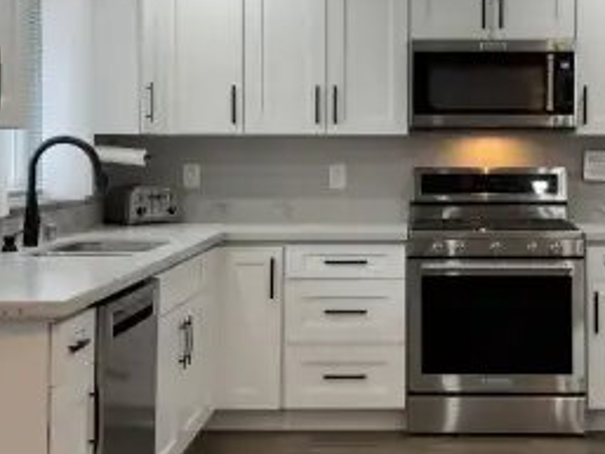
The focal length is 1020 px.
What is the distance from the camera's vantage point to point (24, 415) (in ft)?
8.67

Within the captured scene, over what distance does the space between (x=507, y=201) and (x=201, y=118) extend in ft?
5.16

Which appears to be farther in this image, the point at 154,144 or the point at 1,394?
the point at 154,144

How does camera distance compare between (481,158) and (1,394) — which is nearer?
(1,394)

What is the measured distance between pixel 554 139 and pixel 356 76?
1071mm

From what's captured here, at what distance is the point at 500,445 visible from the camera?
4.49 m

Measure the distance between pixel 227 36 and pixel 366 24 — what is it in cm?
68

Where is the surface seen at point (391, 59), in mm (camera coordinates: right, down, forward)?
(437, -816, 4913)

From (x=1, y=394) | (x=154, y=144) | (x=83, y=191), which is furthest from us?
(x=154, y=144)

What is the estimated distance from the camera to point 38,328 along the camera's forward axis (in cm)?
264

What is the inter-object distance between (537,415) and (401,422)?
640 mm

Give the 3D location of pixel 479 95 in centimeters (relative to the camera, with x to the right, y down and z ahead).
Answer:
(86, -64, 485)

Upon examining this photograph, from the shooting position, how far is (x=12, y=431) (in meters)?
2.64

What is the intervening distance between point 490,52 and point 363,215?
43.0 inches

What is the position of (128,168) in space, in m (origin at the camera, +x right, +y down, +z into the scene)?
(-0.88, -0.31, 5.36)

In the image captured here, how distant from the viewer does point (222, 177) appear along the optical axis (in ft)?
17.7

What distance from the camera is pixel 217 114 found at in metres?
5.06

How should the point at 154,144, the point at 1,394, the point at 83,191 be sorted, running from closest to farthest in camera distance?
the point at 1,394, the point at 83,191, the point at 154,144

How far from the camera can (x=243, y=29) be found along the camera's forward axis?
5.00 m

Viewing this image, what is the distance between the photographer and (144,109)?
4841 mm

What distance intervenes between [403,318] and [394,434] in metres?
0.53

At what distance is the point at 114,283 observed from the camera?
304cm
